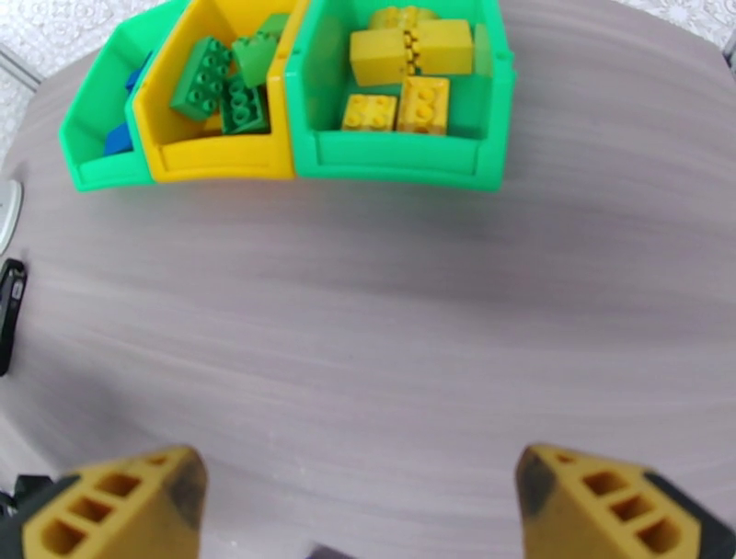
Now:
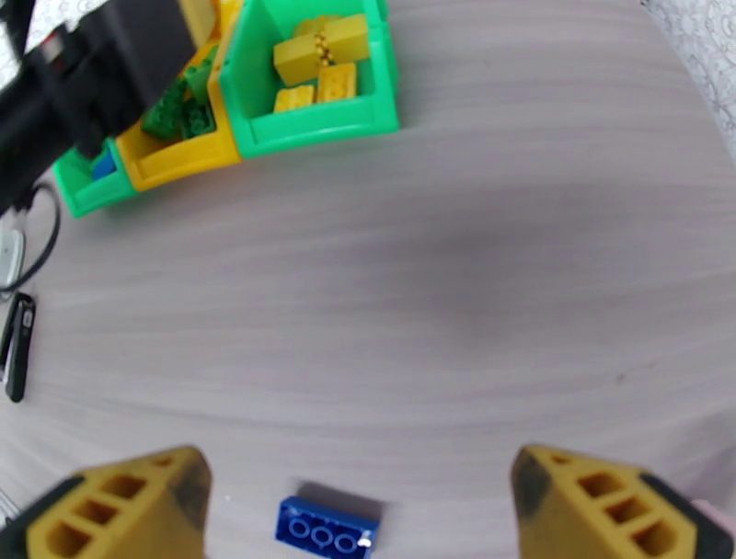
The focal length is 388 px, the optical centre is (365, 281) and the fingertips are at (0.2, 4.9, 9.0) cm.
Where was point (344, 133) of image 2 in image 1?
[434, 180]
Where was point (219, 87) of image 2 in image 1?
[282, 83]
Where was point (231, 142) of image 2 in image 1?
[286, 154]
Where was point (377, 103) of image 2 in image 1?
[484, 154]
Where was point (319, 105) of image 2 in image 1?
[408, 134]
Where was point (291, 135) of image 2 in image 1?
[366, 165]
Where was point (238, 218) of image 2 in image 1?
[280, 245]
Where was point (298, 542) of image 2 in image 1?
out of view
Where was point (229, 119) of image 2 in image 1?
[289, 126]
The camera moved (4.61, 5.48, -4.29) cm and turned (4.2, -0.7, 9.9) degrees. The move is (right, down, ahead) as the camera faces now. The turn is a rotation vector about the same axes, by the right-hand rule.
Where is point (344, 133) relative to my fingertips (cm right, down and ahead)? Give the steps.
Same point in image 1: (434, 180)
Lens distortion: small
With the camera's turn undone = (434, 180) rotated by (-4.2, 0.7, -9.9) degrees = (422, 199)
Disparity in x = 422 - 344 = 78 px
Pixels from centre = 422 - 365 = 57 px
Depth = (focal length * move right - pixels from centre * move ahead) / disparity = (388 * 4.61 - 57 * (-4.29)) / 78 = (1788.68 - (-244.53)) / 78 = 2033.21 / 78 = 26.1 cm
Right of the camera ≈ -1.5 cm
Down from the camera ≈ -10.5 cm
Offset = (right, down, depth) - fingertips = (-1.5, -10.5, 26.1) - (0.2, 4.9, 9.0) = (-1.7, -15.4, 17.1) cm
Between the fingers? no
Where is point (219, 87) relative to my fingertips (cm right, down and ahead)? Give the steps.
Same point in image 1: (282, 83)
Lens distortion: too large to triangulate
Depth by eye ≈ 23.7 cm
Right of the camera ≈ -10.5 cm
Down from the camera ≈ -14.0 cm
Offset = (right, down, depth) - fingertips = (-10.5, -14.0, 23.7) - (0.2, 4.9, 9.0) = (-10.7, -18.9, 14.7) cm
Between the fingers? no
